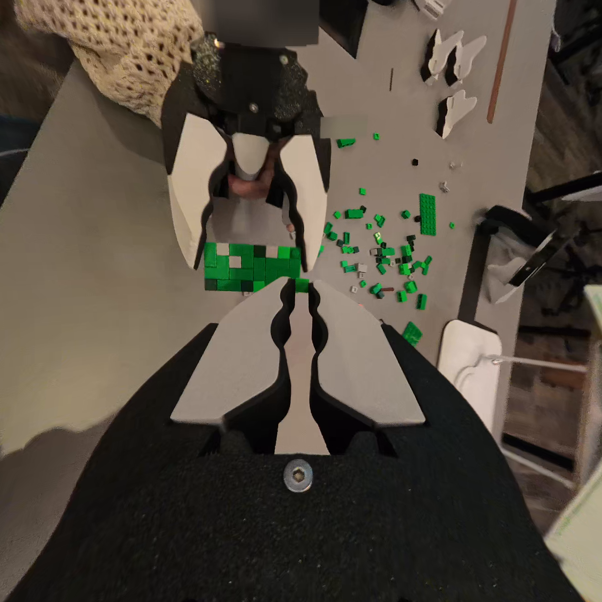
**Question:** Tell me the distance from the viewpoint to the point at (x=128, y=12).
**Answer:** ~18.7 cm

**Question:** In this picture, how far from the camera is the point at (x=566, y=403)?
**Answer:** ~217.2 cm

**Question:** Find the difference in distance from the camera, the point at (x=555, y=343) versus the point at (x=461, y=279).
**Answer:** ~166.8 cm

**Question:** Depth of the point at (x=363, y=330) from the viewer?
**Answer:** ~9.2 cm

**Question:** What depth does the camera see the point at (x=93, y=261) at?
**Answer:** ~22.5 cm

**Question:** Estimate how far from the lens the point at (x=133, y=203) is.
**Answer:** ~23.8 cm

